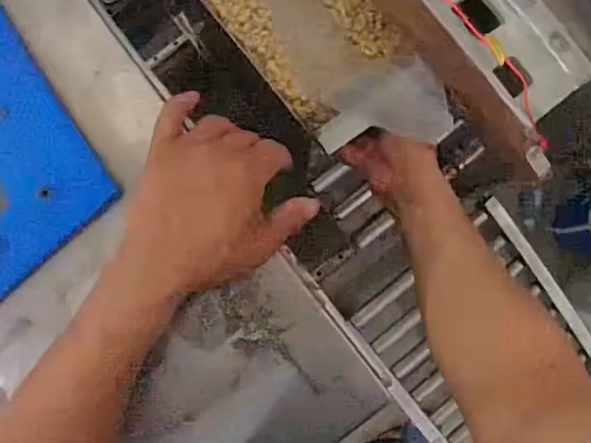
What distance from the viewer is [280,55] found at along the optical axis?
672 mm

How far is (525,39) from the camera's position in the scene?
22.22 inches

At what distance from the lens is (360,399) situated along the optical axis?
1.338ft

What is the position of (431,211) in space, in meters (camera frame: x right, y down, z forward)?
(0.129, -0.010, 0.513)

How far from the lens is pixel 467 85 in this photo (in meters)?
0.562

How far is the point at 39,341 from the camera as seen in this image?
40.9 centimetres

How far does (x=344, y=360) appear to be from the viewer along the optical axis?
41.1cm

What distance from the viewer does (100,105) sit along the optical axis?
41.5cm

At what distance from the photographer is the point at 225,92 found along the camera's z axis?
3.825 ft

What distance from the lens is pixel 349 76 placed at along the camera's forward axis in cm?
66.0

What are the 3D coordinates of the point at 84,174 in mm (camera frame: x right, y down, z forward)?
(-165, -37, 408)

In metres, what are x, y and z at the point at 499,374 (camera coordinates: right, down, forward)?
(0.149, 0.111, 0.372)
